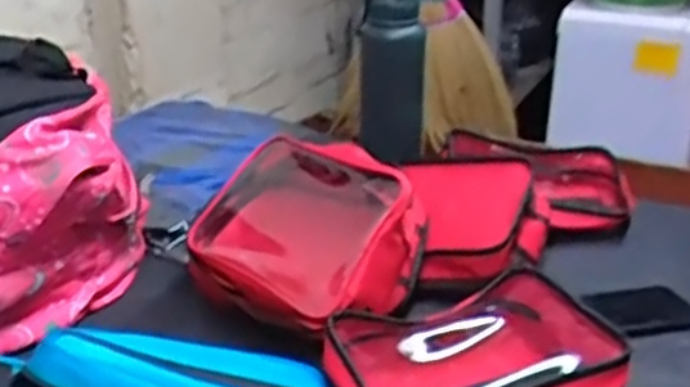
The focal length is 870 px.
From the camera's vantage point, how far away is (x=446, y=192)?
1.019m

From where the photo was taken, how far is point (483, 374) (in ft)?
2.579

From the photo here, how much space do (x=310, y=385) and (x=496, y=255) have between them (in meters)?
0.280

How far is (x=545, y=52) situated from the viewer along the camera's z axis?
255.7cm

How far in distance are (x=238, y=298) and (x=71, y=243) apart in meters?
0.183

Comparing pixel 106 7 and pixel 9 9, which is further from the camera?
pixel 106 7

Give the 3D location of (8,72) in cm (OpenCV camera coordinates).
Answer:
(-34.0, -12.2, 87.3)

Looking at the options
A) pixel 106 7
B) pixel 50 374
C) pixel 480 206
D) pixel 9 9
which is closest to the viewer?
pixel 50 374

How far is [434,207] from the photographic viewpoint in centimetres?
101.8

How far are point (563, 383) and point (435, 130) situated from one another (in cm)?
136.9

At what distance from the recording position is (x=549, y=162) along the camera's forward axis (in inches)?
48.91

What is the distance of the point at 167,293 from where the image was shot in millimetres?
1047

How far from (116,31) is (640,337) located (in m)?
1.072

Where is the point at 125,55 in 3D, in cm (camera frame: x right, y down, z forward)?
(-40.1, -25.1, 158.8)

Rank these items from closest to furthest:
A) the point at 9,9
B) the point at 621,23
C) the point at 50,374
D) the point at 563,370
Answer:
the point at 50,374, the point at 563,370, the point at 9,9, the point at 621,23

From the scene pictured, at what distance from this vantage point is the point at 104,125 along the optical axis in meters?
0.929

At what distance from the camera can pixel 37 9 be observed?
1451 mm

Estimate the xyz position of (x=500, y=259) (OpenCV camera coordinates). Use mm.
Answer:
(166, 71, 938)

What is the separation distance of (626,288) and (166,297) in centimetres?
54.8

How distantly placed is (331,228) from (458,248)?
14.6 centimetres

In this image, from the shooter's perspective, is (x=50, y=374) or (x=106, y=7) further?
(x=106, y=7)

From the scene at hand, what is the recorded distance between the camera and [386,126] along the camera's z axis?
4.157 feet

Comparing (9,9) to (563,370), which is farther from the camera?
(9,9)
